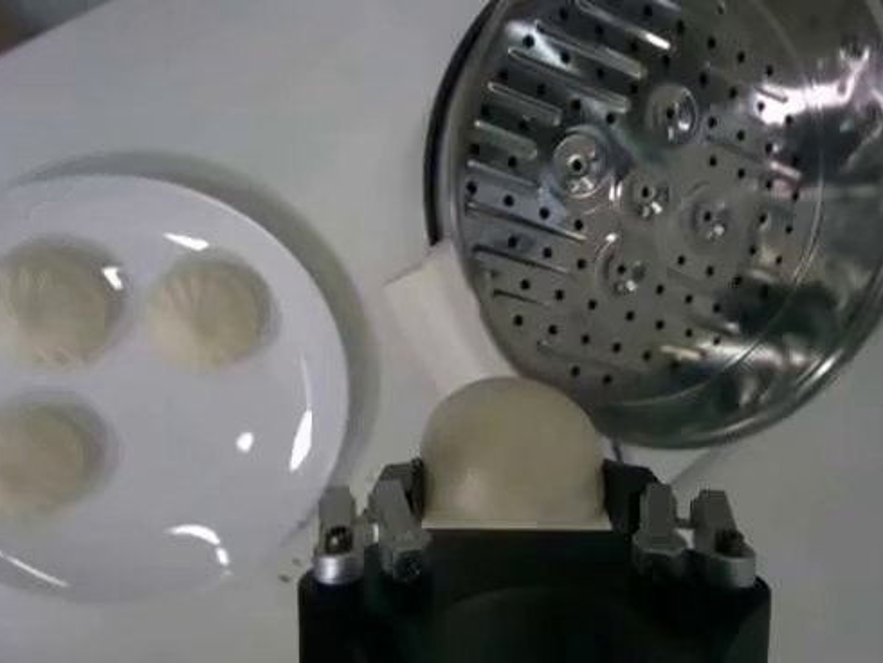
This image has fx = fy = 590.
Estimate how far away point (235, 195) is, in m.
0.46
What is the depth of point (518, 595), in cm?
13.8
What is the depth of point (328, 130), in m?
0.47
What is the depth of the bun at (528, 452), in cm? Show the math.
Actual size ≈ 7.1 cm
Opposite edges: (420, 452), (604, 452)
Size in pixels = 604 - 420 = 184 px
Depth = focal length · actual size / size in pixels = 590 · 7.1 / 184 = 22.8 cm
